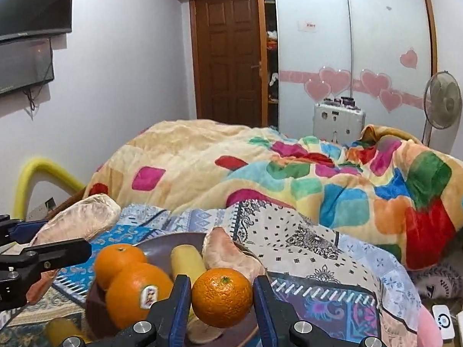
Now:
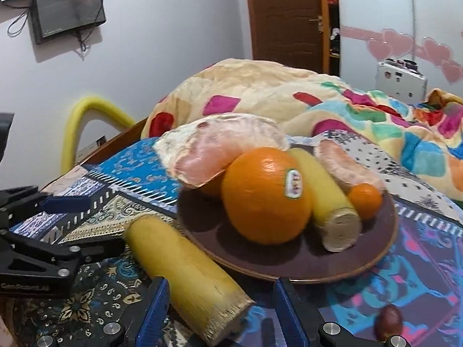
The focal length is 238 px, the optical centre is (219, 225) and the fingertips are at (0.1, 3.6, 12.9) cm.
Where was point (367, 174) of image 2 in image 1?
[246, 264]
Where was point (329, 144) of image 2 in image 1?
[219, 233]
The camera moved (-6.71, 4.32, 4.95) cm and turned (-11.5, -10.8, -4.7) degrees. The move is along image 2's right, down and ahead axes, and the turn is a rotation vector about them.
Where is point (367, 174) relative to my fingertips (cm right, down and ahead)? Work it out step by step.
Match in image 1: (246, 264)
Lens distortion: too large to triangulate
Depth by eye ≈ 18.8 cm
Right of the camera ≈ 13.9 cm
Down from the camera ≈ -4.8 cm
Offset = (right, down, depth) − fingertips = (13.9, -4.8, 18.8) − (0.1, 3.6, 12.9) = (13.8, -8.4, 5.9) cm
Between the fingers? no
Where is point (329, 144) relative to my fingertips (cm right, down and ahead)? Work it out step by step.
Match in image 1: (219, 233)
Lens distortion: too large to triangulate
Depth by eye ≈ 23.3 cm
Right of the camera ≈ 12.3 cm
Down from the camera ≈ -9.1 cm
Offset = (right, down, depth) − fingertips = (12.3, -9.1, 23.3) − (0.1, 3.6, 12.9) = (12.2, -12.7, 10.4) cm
Between the fingers? no
